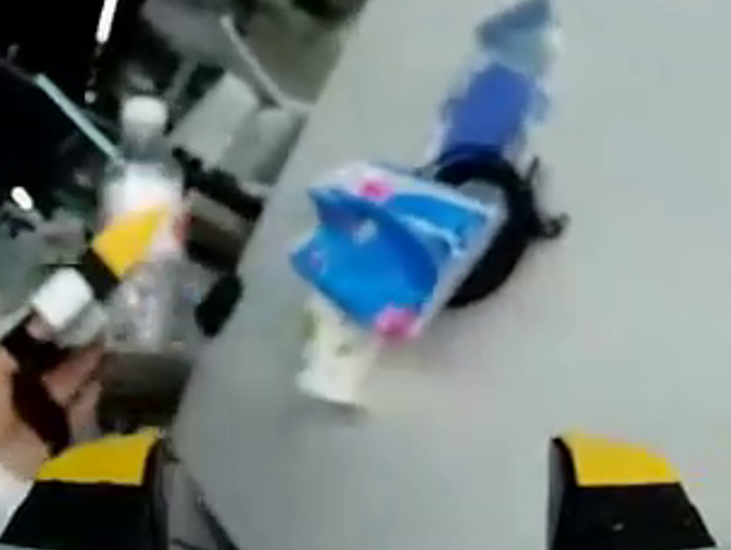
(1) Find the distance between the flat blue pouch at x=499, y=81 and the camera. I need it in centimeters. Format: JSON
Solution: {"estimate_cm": 38.2}
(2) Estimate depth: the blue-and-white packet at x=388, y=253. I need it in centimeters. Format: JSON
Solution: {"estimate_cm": 32.9}
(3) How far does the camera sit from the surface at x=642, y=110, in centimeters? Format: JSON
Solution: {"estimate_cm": 27.0}
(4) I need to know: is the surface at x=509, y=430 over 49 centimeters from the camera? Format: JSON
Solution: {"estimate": false}
